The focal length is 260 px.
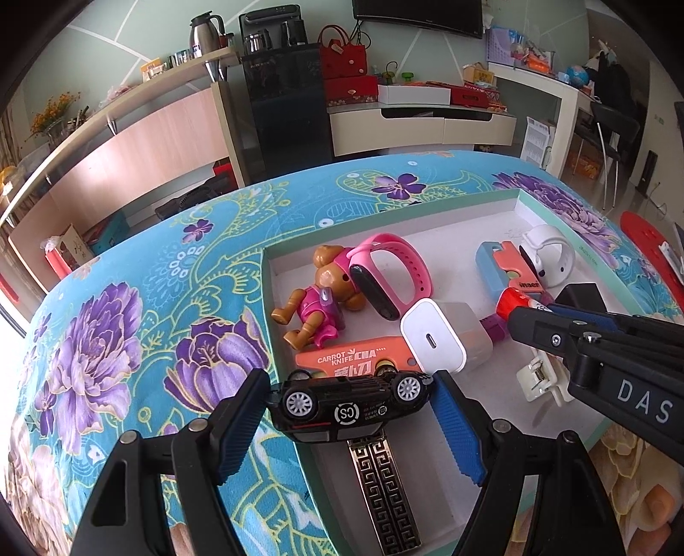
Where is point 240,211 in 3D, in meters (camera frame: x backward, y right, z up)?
(-0.280, -0.126, 0.107)

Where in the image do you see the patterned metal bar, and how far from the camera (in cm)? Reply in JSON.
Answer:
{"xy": [385, 492], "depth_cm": 10.1}

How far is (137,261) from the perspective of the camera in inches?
10.02

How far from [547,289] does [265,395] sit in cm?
22.9

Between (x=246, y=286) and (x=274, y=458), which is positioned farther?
(x=246, y=286)

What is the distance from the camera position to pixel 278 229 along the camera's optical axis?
25.2 centimetres

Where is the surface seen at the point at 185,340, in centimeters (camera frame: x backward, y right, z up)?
(-18.5, -13.3, -3.1)

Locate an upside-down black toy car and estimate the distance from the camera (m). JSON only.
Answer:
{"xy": [349, 404], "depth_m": 0.095}

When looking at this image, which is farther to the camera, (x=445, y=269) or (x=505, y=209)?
(x=505, y=209)

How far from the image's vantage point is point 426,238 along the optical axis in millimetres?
229

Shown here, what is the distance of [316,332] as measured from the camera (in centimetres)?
15.4

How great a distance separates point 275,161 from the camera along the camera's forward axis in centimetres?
104.2

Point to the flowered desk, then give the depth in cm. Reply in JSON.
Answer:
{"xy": [128, 300], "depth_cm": 21.7}

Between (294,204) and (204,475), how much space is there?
27.8cm

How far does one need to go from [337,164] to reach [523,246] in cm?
27.7

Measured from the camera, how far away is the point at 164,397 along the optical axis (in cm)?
15.3

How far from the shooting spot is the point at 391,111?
1.04m

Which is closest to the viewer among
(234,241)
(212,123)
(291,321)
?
(291,321)

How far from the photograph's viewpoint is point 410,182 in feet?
0.97

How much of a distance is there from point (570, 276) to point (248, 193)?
384 millimetres

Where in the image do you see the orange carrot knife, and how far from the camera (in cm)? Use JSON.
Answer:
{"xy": [355, 357], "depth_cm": 14.1}
